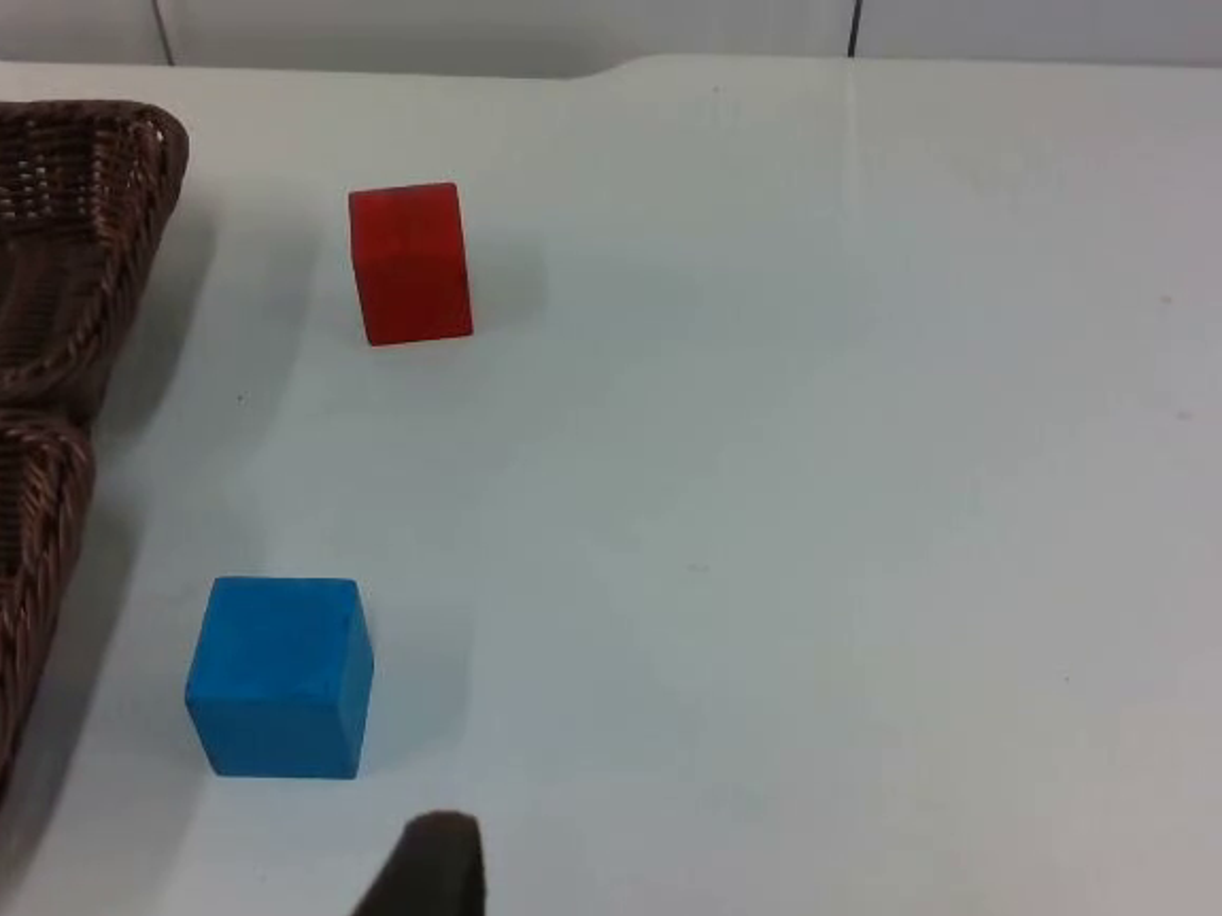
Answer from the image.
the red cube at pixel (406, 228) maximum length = 67 mm
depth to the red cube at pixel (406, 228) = 559 mm
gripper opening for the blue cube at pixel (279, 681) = 63 mm
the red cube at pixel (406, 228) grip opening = 46 mm
